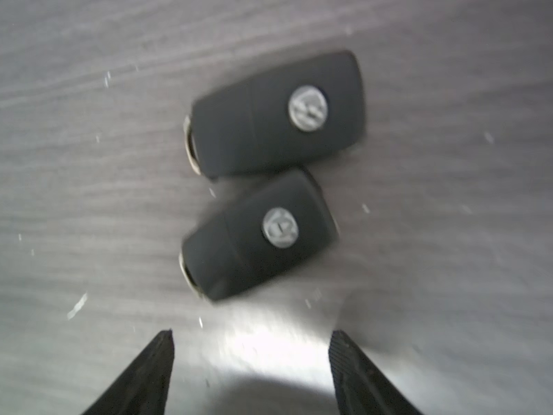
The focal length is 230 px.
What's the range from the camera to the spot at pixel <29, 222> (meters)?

0.132

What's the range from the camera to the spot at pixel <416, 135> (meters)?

0.088

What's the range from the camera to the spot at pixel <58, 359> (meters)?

0.142

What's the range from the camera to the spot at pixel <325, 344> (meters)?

0.104

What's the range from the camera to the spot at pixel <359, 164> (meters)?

0.093

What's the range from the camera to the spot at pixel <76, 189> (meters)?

0.122

